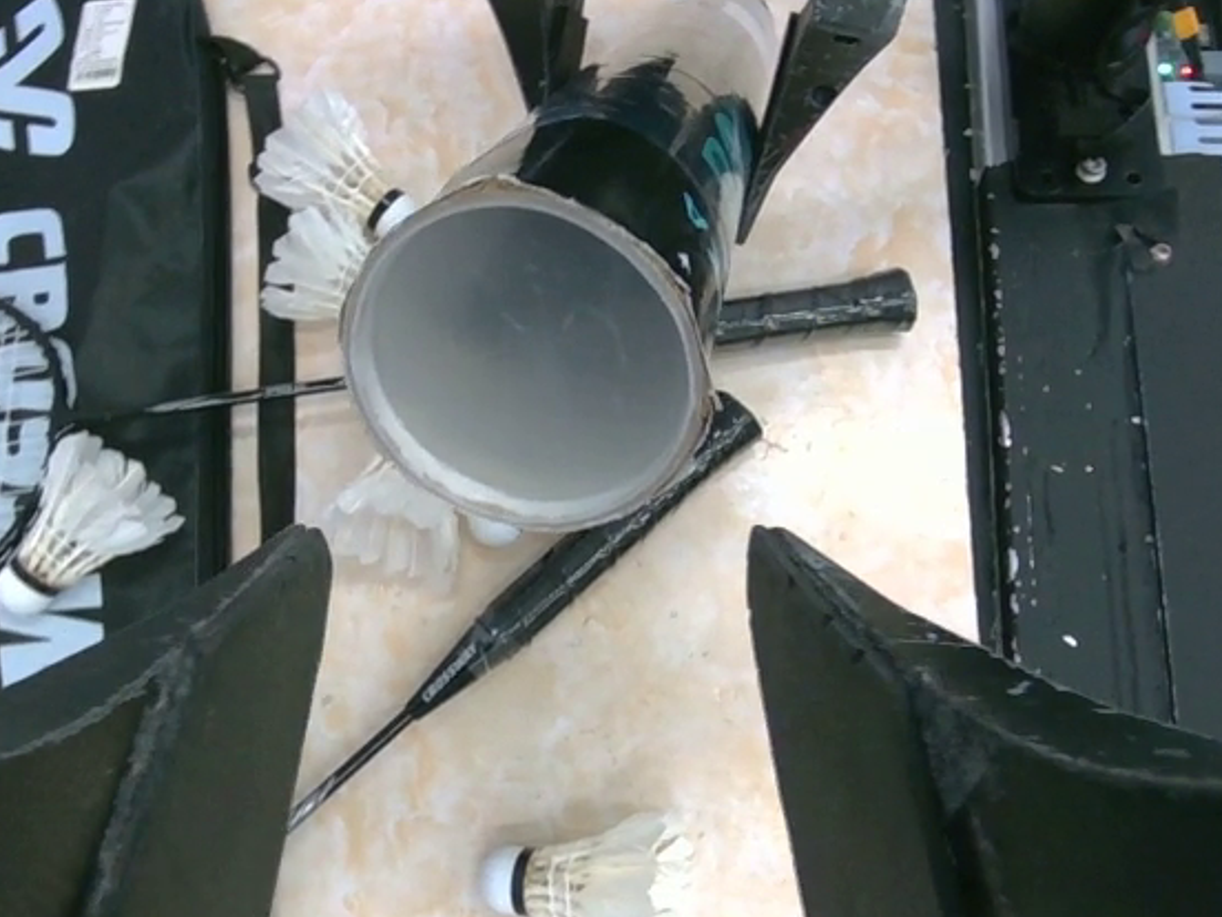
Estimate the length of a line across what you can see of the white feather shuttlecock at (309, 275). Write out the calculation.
Actual size: about 5.9 cm
Edge pixels: (289, 320), (338, 213)
Size in the image = sqrt((338 - 289)^2 + (320 - 213)^2) = 118 px
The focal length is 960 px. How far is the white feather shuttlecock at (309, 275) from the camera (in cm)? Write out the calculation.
Distance from the camera = focal length * actual size / size in the image = 960 * 5.9 / 118 = 48.0 cm
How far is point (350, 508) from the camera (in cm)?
41.3
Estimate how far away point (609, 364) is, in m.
0.169
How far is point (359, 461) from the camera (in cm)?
48.1
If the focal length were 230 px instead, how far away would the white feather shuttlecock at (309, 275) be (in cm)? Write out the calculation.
Distance from the camera = focal length * actual size / size in the image = 230 * 5.9 / 118 = 11.5 cm
